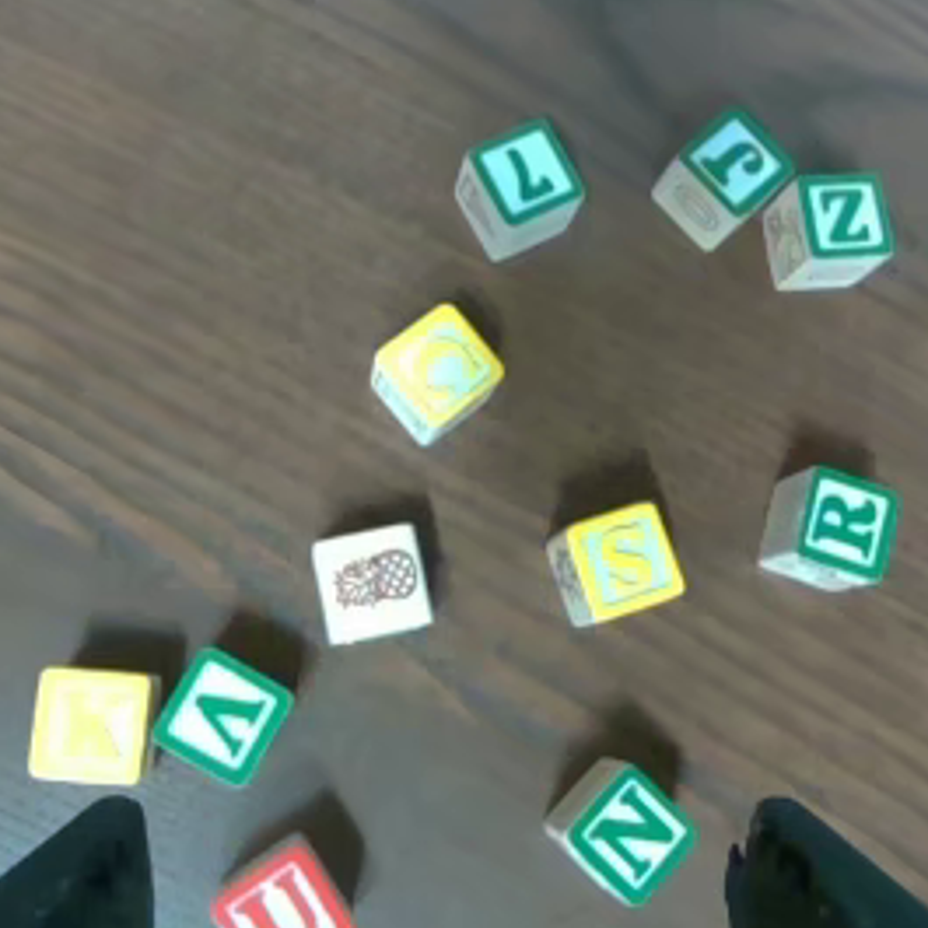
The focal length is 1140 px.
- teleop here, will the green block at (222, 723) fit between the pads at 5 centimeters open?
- yes
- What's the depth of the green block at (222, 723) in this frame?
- roughly 32.1 centimeters
